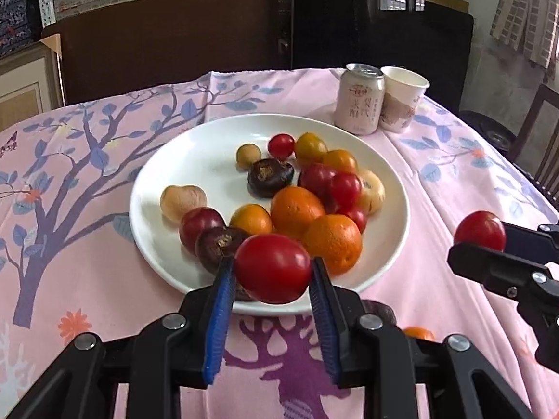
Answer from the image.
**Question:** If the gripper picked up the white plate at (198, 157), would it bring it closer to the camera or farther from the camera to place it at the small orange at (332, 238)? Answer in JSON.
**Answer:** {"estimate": "closer"}

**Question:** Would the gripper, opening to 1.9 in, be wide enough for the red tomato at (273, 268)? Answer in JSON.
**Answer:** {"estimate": true}

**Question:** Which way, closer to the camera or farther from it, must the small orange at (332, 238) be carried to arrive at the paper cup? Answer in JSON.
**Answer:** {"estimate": "farther"}

